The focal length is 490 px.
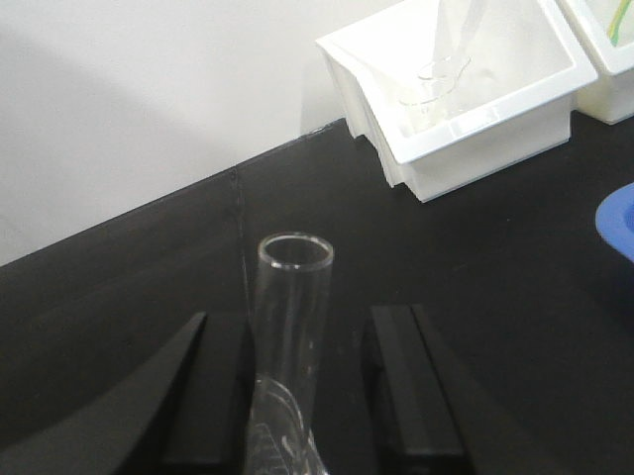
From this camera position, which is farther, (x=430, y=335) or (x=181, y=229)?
(x=181, y=229)

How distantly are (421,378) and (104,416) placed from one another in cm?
5.3

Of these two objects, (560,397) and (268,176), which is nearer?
(560,397)

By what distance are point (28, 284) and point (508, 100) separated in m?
0.550

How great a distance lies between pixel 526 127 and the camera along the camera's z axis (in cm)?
37.9

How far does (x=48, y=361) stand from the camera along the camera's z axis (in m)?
0.427

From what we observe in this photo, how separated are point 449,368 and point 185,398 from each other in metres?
0.048

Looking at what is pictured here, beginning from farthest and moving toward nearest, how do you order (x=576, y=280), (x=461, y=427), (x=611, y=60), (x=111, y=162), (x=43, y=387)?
(x=111, y=162) → (x=43, y=387) → (x=611, y=60) → (x=576, y=280) → (x=461, y=427)

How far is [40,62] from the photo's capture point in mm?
547

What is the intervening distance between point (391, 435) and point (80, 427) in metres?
0.046

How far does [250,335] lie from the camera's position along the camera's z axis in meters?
0.107

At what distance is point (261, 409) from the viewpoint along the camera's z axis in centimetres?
14.7

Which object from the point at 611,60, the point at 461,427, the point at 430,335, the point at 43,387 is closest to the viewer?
the point at 461,427

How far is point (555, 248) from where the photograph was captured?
0.308 metres

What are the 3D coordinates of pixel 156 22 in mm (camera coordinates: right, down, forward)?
(-167, -218, 549)

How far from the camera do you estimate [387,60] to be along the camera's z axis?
0.546m

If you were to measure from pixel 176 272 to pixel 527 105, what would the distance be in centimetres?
33.4

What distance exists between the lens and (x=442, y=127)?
0.358 m

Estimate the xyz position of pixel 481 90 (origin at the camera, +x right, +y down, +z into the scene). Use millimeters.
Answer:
(167, -120, 465)

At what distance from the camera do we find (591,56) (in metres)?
0.358

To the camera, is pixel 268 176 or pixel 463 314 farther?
pixel 268 176

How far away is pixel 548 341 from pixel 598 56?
22.0 cm

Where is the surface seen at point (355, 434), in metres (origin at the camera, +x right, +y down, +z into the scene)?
(0.026, 0.114, 0.256)
